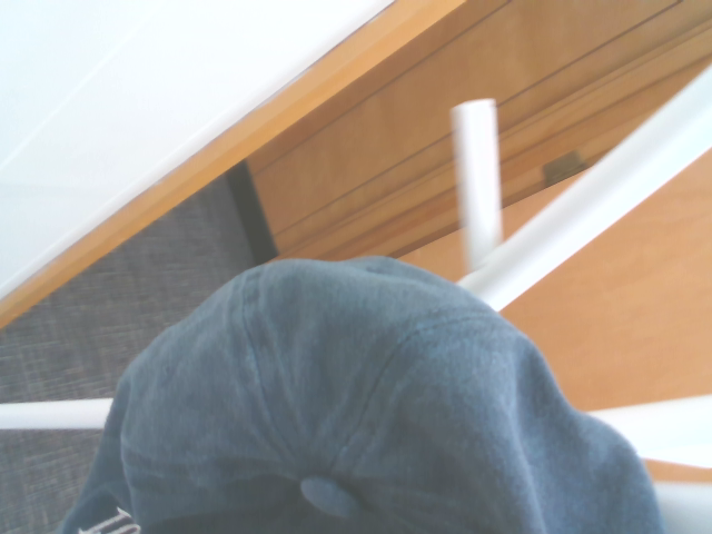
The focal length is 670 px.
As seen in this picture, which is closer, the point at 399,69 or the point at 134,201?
the point at 134,201

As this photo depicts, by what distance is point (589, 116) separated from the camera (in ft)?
4.759

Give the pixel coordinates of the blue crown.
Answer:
[367,413]

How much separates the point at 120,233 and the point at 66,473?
905mm

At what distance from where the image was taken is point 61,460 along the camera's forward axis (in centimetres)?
152.2

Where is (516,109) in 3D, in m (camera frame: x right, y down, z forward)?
(0.367, -0.349, 1.564)

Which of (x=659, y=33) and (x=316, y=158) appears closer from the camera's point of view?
(x=659, y=33)

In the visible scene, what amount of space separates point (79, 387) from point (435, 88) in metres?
1.143

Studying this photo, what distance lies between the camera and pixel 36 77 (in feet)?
1.729

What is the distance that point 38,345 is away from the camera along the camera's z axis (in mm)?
1570

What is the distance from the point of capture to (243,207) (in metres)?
2.247

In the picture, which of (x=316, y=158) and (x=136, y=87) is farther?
(x=316, y=158)

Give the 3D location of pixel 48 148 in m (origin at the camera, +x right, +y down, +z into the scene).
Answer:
(-0.290, -0.105, 0.639)

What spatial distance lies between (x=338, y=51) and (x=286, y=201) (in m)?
1.531

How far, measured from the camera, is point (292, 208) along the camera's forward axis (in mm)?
2120

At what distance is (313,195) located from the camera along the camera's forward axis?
2.056 meters

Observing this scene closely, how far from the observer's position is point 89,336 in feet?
5.514

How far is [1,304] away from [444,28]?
1198mm

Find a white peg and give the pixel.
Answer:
(478, 179)
